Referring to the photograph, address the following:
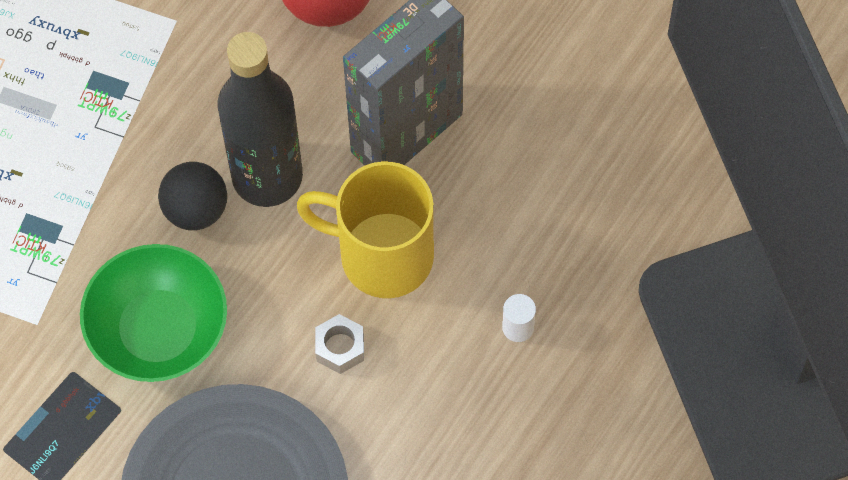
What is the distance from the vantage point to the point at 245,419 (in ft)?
6.656

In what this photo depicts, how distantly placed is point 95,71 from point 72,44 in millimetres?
33

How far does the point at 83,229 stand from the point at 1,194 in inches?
3.03

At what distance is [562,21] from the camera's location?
7.130 feet

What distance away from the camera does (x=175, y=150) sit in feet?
6.988

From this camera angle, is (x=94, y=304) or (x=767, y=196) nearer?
(x=767, y=196)

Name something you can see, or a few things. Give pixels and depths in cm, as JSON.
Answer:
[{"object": "ball", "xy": [192, 196], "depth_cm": 205.5}, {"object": "box", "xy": [405, 82], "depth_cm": 198.3}]

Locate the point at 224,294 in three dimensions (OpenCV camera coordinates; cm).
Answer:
(-16.1, 4.4, 204.2)

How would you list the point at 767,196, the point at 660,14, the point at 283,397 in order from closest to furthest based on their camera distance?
the point at 767,196
the point at 283,397
the point at 660,14

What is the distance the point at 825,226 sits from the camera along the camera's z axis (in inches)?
69.81

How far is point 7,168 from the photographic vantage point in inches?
83.64

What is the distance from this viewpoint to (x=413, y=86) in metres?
2.003

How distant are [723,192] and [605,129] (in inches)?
4.44

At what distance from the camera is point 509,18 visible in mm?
2175

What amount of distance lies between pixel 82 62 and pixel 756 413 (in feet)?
2.108

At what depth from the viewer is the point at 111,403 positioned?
6.706 feet

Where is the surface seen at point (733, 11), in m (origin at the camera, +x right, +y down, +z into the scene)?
(0.223, -0.165, 1.827)
